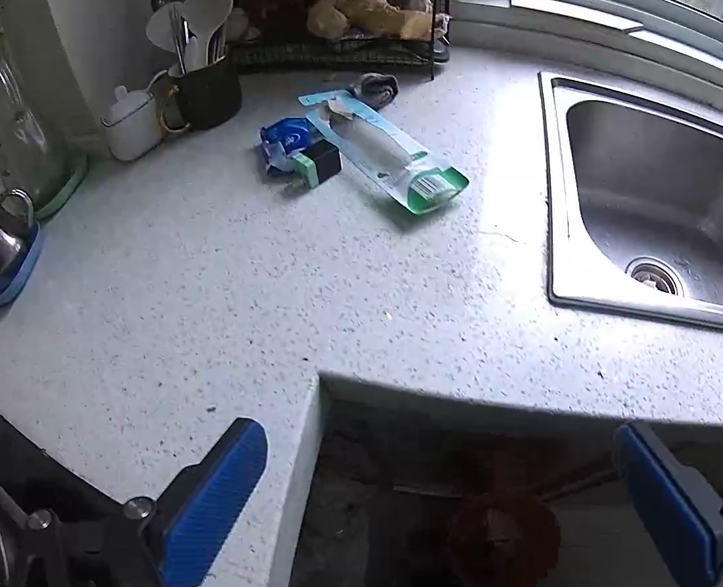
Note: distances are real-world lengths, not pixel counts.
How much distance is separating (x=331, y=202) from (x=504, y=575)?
2.529ft

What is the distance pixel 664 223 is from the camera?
541mm

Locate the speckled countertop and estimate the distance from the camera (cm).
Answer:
[231,307], 31.5 cm

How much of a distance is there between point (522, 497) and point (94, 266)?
79.0 cm

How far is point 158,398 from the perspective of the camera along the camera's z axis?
0.277 metres

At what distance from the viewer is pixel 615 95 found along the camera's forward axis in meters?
0.459

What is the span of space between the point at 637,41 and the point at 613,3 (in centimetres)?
9.8

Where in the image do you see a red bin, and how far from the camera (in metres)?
[507,541], 0.716 metres

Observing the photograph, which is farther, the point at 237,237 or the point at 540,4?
the point at 540,4

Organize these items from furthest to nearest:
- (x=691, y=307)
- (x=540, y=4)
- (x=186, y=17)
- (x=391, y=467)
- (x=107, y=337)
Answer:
1. (x=391, y=467)
2. (x=540, y=4)
3. (x=186, y=17)
4. (x=107, y=337)
5. (x=691, y=307)

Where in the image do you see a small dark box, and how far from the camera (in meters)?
[319, 165], 0.371 meters

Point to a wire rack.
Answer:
[337, 21]

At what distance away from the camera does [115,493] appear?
0.770 feet

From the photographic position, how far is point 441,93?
0.470m

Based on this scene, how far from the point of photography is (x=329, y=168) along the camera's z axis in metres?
0.380

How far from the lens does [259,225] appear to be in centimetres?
36.4

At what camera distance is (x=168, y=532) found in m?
0.067

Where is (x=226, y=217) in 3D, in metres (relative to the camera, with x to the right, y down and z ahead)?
(-0.133, -0.073, 0.376)

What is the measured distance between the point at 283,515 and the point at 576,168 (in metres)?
0.592

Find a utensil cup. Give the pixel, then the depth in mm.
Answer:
(204, 87), 435 mm

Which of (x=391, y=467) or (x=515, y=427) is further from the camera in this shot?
(x=391, y=467)

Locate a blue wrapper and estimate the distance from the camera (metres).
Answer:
(282, 137), 0.404 metres

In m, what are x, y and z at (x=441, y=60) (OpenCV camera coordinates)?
(0.096, -0.319, 0.484)
